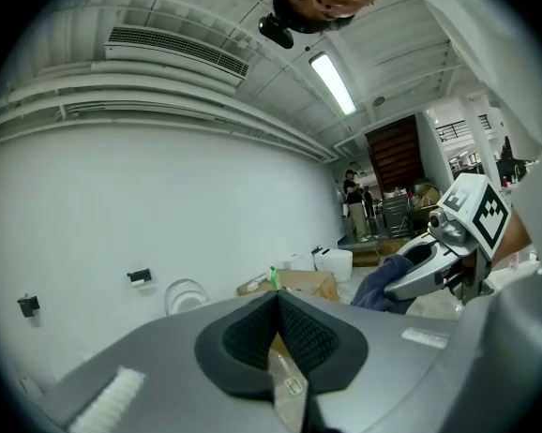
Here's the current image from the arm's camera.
depth offset the point at (307, 121) relative to the point at (196, 183) (metres) = 0.89
nearer item, the point at (258, 151) vs the point at (287, 177) = point at (258, 151)
Distance (the point at (307, 121), the point at (227, 183)) (metres) = 1.85
the point at (227, 183)/the point at (221, 246) closer to camera = point at (221, 246)
camera range to the point at (186, 150) (metres) = 1.31
